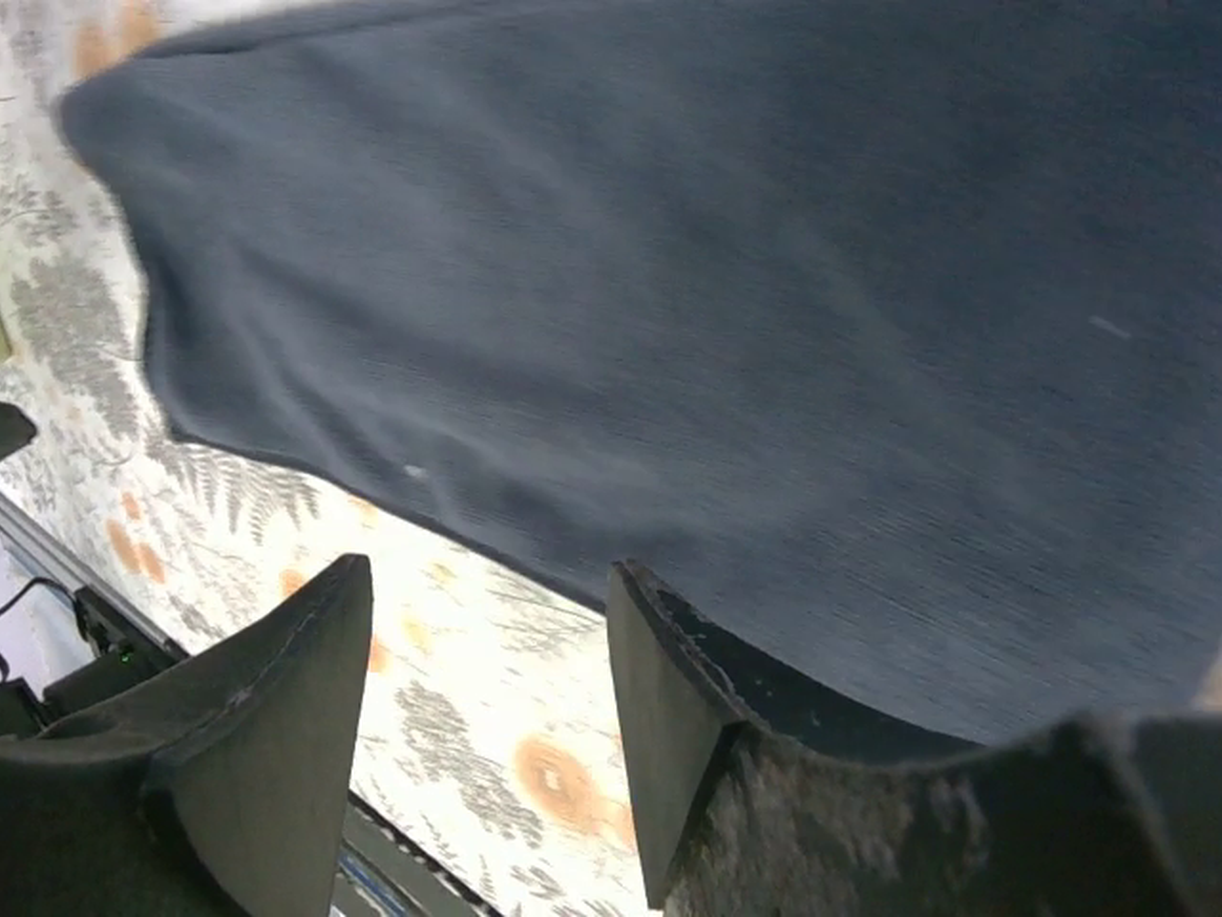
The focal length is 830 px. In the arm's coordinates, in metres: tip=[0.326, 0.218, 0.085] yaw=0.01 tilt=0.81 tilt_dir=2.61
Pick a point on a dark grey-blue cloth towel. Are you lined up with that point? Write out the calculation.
Dark grey-blue cloth towel: pixel (768, 295)
Spot straight below the gripper: (700, 428)
Error right in the picture ≈ 0.012 m
Error up in the picture ≈ 0.036 m
Picture right, in the arm's axes = (cos(yaw), sin(yaw)) = (cos(0.01), sin(0.01)) = (1.000, 0.010)
Picture up, in the arm's axes = (-sin(yaw), cos(yaw)) = (-0.010, 1.000)
Move = error right · picture right + error up · picture up = 0.012 · (1.000, 0.010) + 0.036 · (-0.010, 1.000) = (0.012, 0.036) m
Target = tip + move = (0.326, 0.218) + (0.012, 0.036) = (0.338, 0.254) m
Length of the move = √(0.012² + 0.036²) = 0.038 m
Lined up (within 0.02 m)? 0.038 ≥ 0.02, so no
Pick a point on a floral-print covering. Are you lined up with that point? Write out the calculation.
Floral-print covering: pixel (207, 530)
Spot straight below the gripper: (700, 428)
Error right in the picture ≈ -0.270 m
Error up in the picture ≈ -0.146 m
Picture right, in the arm's axes = (cos(yaw), sin(yaw)) = (cos(0.01), sin(0.01)) = (1.000, 0.010)
Picture up, in the arm's axes = (-sin(yaw), cos(yaw)) = (-0.010, 1.000)
Move = error right · picture right + error up · picture up = -0.270 · (1.000, 0.010) + (-0.146) · (-0.010, 1.000) = (-0.269, -0.149) m
Target = tip + move = (0.326, 0.218) + (-0.269, -0.149) = (0.057, 0.069) m
Length of the move = √((-0.269)² + (-0.149)²) = 0.308 m
Lined up (within 0.02 m)? 0.308 ≥ 0.02, so no
